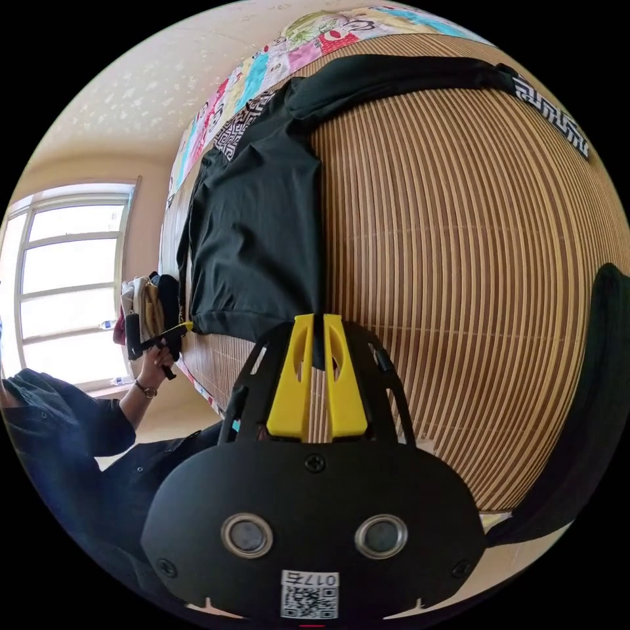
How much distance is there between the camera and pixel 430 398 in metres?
0.109

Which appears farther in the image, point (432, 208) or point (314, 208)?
point (314, 208)

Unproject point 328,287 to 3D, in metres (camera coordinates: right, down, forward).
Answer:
(0.013, -0.028, 0.157)

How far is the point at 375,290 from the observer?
0.425 feet

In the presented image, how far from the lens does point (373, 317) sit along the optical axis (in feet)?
0.435

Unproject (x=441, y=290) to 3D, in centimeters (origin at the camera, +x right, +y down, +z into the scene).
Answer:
(8.4, -1.9, 10.1)

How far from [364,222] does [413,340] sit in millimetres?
97

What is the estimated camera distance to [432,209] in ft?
0.316

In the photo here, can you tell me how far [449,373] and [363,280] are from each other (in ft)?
0.304

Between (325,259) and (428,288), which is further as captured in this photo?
(325,259)

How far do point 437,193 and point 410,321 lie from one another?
0.094m

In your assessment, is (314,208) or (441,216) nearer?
(441,216)

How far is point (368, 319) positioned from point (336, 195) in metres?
0.112

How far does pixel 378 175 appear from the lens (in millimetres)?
114

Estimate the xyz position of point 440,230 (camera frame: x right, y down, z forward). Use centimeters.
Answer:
(8.5, -6.0, 9.5)

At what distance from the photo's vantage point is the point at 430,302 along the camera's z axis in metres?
0.106

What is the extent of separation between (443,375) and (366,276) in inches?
3.59

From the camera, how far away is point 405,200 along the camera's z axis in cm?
10.6

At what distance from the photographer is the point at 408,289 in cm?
11.4

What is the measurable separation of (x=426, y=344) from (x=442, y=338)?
0.040 feet

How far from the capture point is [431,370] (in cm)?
10.8
